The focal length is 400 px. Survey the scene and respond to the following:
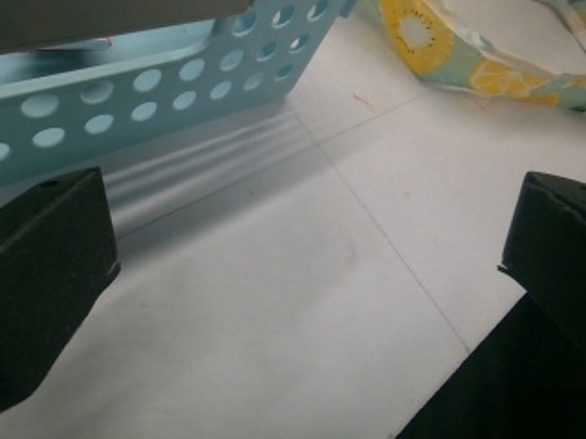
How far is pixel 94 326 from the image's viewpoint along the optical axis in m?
0.119

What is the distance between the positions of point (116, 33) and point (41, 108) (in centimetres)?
4.0

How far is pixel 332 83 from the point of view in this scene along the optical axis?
0.201m

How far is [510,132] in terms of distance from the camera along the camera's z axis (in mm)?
235

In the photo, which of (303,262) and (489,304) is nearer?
(303,262)

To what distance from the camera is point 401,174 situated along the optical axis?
7.52 inches

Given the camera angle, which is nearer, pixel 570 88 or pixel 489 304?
pixel 489 304

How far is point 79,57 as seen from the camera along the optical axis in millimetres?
151

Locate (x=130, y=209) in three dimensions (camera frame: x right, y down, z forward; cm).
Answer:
(-5.7, -0.4, 13.8)

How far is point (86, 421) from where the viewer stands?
10.9cm

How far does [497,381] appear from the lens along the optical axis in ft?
0.522

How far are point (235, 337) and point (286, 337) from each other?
1.8 cm

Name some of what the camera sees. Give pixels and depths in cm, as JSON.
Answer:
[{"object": "bag", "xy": [445, 55], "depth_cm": 20.6}, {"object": "blue basket", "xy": [79, 110], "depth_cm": 11.2}]

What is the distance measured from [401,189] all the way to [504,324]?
74mm

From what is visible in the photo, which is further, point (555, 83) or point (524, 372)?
point (555, 83)

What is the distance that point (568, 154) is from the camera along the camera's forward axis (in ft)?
0.808

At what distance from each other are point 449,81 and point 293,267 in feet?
0.469

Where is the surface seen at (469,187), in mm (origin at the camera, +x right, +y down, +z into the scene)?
(89, -16, 204)
